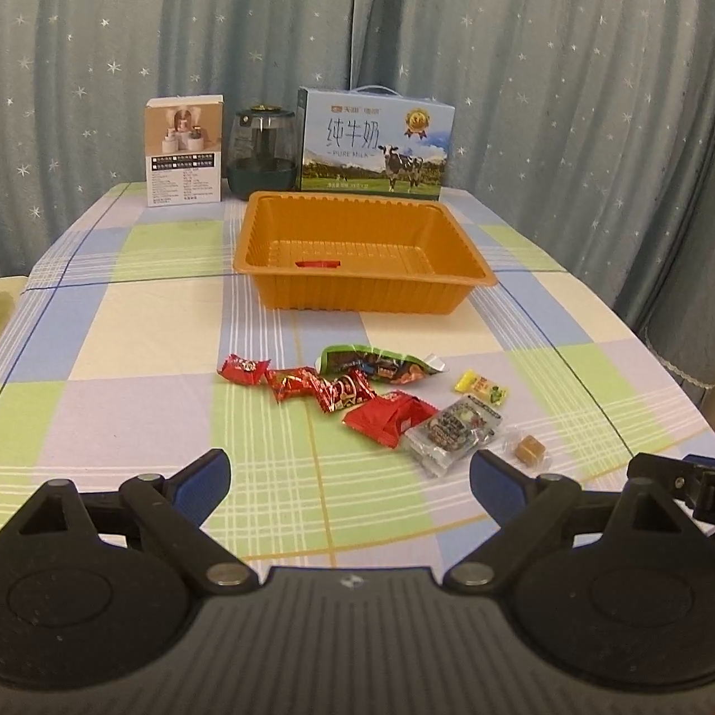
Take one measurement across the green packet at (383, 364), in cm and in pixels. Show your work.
True size ≈ 10.3 cm
Opposite edges: (321, 356), (438, 372)
Size in pixels = √((438 - 321)² + (372 - 356)²) = 118 px
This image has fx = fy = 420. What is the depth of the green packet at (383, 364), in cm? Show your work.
Distance = focal length · true size / size in pixels = 420 · 10.3 / 118 = 36.7 cm
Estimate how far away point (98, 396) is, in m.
0.31
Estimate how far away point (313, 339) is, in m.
0.41
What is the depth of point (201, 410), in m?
0.32
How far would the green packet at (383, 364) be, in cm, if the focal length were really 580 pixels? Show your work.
Distance = focal length · true size / size in pixels = 580 · 10.3 / 118 = 50.6 cm
